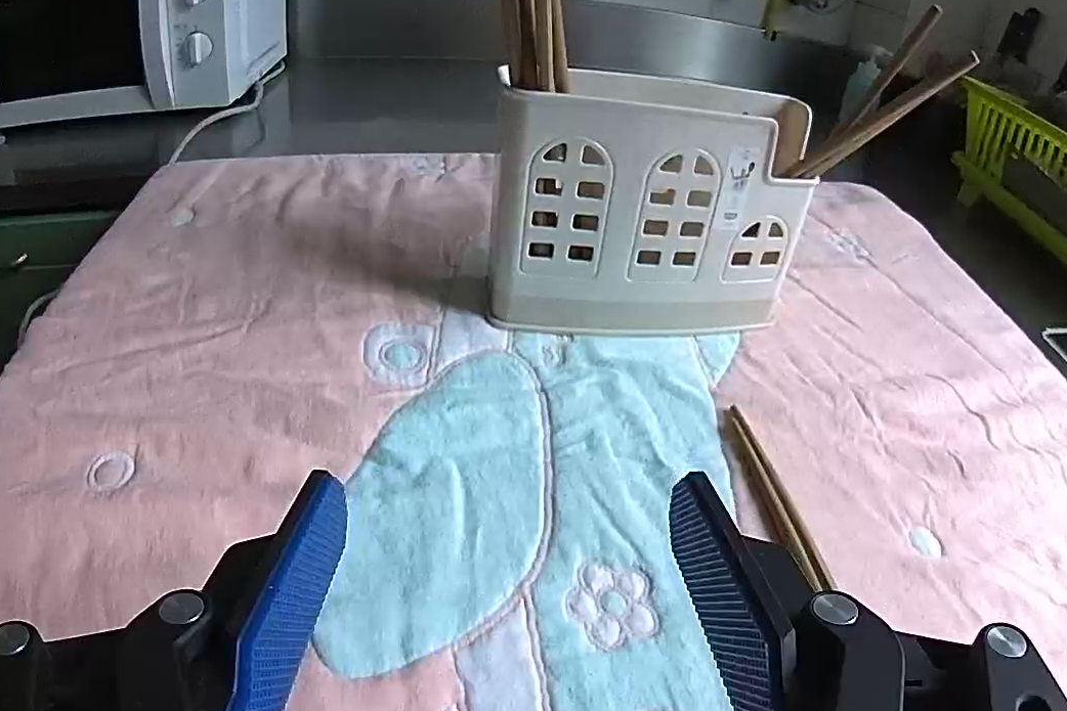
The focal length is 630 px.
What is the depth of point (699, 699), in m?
0.201
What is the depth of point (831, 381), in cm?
35.9
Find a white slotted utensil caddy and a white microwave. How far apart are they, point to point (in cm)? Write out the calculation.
White slotted utensil caddy: at (642, 207), depth ≈ 33.7 cm
White microwave: at (175, 17), depth ≈ 63.1 cm
Offset in the image plane ≈ 57.3 cm
Depth offset = 63.1 - 33.7 = 29.4 cm
Total distance = sqrt(offset in the image plane^2 + depth offset^2) = sqrt(57.3^2 + 29.4^2) = 64.4 cm
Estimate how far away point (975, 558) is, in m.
0.249
